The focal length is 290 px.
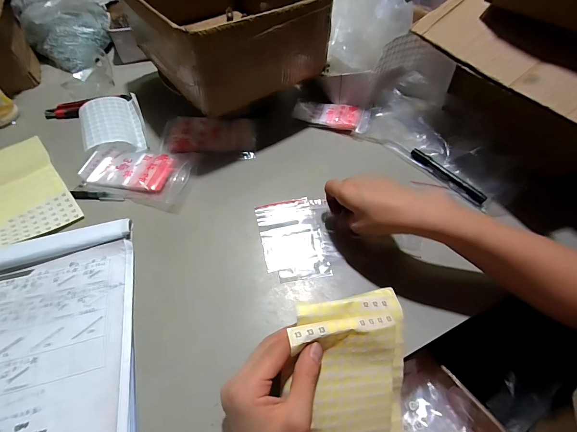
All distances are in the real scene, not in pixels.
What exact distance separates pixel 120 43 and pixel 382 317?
0.723 m

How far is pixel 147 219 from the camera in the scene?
423 millimetres

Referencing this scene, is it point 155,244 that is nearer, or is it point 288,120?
point 155,244

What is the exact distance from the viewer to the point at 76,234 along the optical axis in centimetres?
39.2

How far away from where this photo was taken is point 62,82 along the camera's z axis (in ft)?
2.006

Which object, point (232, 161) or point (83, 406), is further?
point (232, 161)

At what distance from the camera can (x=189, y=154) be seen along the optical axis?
1.575 feet

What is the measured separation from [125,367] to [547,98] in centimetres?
57.0

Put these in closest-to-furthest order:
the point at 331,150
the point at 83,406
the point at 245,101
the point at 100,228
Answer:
the point at 83,406 → the point at 100,228 → the point at 245,101 → the point at 331,150

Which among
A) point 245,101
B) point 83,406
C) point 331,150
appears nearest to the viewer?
point 83,406

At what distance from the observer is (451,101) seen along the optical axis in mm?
537

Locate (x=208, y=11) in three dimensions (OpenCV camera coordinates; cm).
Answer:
(-16.6, -42.8, 61.4)

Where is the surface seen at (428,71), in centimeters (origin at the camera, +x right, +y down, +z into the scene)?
(26.1, -26.9, 54.8)

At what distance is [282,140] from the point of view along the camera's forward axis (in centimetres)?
53.9

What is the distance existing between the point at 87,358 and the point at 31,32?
0.711m

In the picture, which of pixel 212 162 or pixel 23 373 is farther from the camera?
pixel 212 162

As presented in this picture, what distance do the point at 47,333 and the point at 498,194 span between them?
2.049 feet

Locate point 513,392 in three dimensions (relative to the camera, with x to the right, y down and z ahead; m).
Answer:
(0.465, 0.365, 0.607)

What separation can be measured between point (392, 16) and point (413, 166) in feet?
0.835

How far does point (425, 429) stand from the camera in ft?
1.212

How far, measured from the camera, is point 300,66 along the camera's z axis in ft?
1.604

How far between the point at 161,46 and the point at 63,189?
25.9cm

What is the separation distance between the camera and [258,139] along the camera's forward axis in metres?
0.526
